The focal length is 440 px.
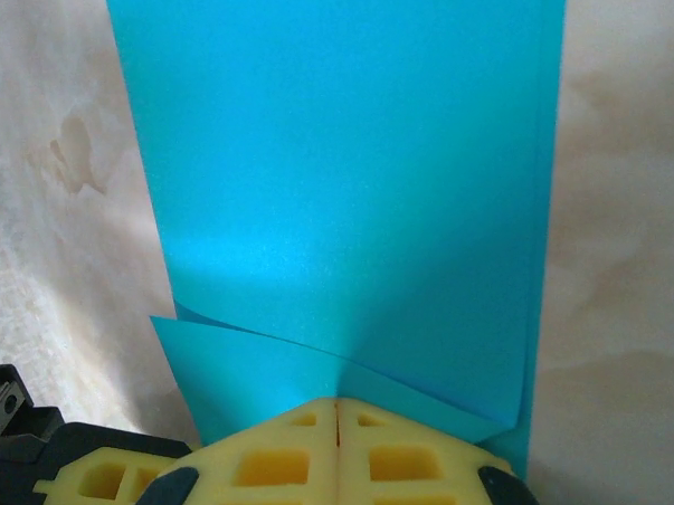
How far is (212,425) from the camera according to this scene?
0.137 metres

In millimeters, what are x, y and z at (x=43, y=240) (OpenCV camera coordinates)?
(-144, -6, 212)

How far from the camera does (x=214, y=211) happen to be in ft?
0.345

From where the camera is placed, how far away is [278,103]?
8.2 centimetres

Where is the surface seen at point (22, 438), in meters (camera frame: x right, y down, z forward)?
(-0.087, 0.052, 0.120)

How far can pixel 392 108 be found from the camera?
0.218 ft

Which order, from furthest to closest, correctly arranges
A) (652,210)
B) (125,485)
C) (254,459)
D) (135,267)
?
1. (135,267)
2. (125,485)
3. (254,459)
4. (652,210)

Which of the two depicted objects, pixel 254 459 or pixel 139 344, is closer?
pixel 254 459

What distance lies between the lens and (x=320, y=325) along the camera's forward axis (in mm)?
91

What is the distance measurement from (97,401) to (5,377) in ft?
0.291

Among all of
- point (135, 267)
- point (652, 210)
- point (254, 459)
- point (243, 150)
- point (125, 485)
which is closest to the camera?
point (652, 210)

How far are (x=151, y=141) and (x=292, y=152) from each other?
0.054 metres

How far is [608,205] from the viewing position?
0.168ft

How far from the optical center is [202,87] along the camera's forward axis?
0.095 metres

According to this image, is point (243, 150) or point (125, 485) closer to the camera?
point (243, 150)

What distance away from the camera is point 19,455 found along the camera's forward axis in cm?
11.6

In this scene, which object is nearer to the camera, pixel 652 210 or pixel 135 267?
pixel 652 210

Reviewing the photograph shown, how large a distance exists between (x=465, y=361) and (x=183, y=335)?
0.092 metres

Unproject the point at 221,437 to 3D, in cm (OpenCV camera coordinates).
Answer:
(-3.6, 5.7, 13.5)

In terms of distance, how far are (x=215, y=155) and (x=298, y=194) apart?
2.7 cm

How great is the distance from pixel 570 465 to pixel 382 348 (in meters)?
0.034

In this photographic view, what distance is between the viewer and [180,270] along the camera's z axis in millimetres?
124
